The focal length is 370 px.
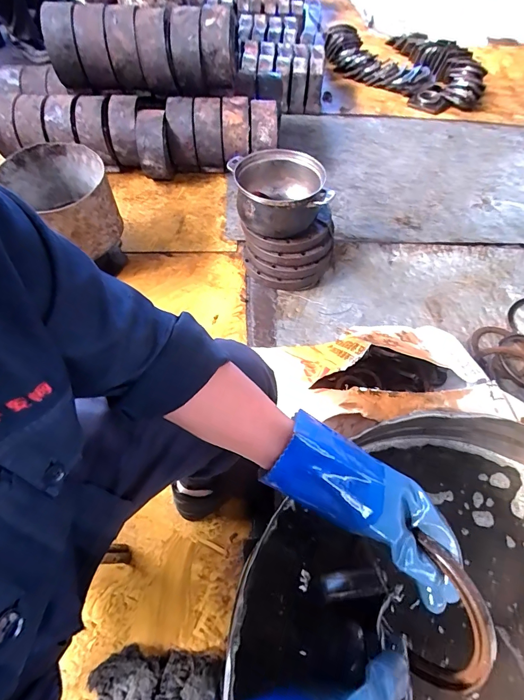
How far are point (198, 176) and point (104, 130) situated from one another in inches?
12.56

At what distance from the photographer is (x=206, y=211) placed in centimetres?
121.4

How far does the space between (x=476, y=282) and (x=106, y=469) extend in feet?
3.323

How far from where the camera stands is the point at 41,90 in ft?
4.067

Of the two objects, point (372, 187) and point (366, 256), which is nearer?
point (366, 256)

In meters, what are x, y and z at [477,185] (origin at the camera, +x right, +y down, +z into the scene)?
(0.706, -0.538, 1.222)

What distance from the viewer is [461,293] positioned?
1007mm

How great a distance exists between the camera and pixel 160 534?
741 millimetres

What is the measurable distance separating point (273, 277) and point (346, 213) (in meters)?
0.401

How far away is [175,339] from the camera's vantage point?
1.146 ft

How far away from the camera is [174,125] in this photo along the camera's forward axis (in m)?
1.211

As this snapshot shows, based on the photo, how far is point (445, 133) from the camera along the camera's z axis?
4.514 ft

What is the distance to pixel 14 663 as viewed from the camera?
0.765 ft

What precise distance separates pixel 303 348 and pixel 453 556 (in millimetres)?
555

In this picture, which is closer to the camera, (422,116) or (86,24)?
(86,24)

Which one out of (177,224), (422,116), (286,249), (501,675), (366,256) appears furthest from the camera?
(422,116)

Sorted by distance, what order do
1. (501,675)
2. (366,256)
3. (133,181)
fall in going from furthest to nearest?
(133,181)
(366,256)
(501,675)

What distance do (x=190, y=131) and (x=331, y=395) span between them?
1.029 m

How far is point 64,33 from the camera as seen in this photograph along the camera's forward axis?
3.558 ft

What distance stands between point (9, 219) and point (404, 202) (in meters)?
1.256

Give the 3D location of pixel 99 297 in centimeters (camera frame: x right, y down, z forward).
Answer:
(-12.2, -3.9, 28.0)

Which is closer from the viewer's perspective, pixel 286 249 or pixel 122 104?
pixel 286 249

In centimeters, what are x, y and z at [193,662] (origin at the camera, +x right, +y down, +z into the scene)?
(-11.4, 52.1, 62.3)
